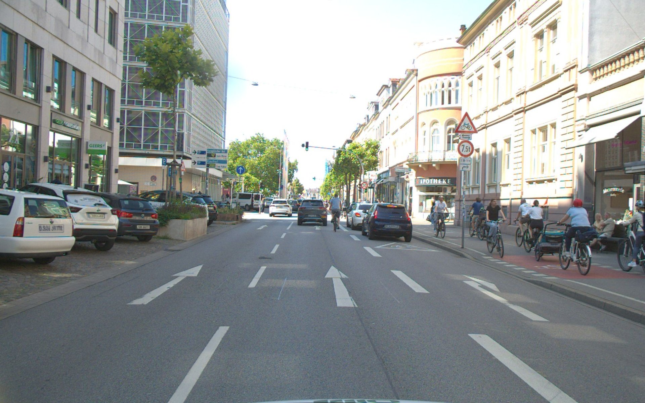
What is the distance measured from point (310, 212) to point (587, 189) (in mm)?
15581

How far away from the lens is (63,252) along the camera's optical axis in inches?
432

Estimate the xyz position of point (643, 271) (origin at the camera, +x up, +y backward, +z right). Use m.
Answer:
(-1.71, -13.31, 7.76)

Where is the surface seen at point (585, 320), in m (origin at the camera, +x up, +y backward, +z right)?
(-1.69, -7.84, 3.72)

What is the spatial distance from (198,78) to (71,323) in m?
15.7

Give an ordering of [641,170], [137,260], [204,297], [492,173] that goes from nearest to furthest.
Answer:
[204,297], [137,260], [641,170], [492,173]

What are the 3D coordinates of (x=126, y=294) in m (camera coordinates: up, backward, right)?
(-1.50, -8.85, -3.29)

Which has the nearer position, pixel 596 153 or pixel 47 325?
pixel 47 325

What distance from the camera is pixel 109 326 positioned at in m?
6.42

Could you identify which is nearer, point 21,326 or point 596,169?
point 21,326

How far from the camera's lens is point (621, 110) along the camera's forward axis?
1790 centimetres

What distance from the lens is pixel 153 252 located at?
610 inches

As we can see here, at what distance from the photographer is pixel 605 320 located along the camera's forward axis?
8.03 m

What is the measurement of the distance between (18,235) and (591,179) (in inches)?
730

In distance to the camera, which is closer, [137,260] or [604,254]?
[137,260]

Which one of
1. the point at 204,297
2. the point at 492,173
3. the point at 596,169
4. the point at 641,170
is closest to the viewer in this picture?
the point at 204,297

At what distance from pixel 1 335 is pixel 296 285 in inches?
190

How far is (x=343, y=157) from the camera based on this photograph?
5674cm

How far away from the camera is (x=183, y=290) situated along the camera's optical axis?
9117 mm

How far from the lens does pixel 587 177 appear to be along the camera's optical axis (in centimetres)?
2016

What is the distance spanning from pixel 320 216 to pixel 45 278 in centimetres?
2200

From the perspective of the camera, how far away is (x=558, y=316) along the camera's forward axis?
796 cm

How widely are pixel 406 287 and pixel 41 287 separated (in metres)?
6.35
